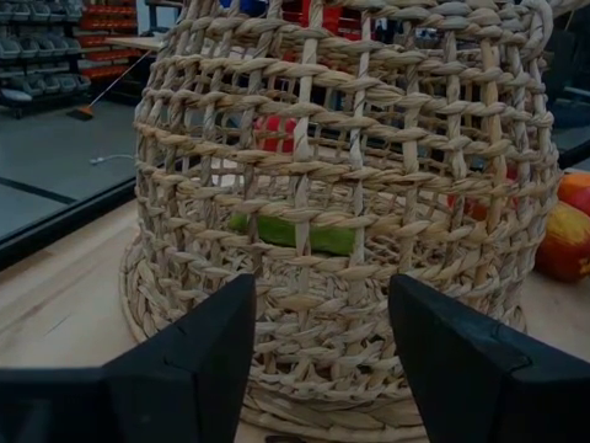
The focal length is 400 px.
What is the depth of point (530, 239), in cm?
23.6
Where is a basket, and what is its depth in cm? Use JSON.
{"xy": [407, 191], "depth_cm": 19.5}
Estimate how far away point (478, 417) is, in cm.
6.6
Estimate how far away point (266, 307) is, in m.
0.22
